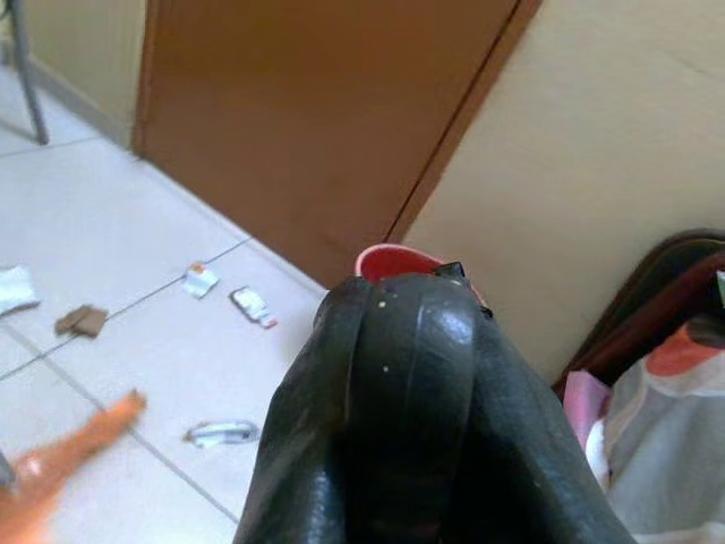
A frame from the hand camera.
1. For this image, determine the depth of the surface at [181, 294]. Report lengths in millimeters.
1065
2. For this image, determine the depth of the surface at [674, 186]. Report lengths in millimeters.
836
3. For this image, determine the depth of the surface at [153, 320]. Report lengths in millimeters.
983
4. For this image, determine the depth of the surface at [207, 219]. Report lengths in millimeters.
1297
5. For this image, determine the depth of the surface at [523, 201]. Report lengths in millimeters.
949
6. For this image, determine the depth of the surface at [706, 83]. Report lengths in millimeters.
774
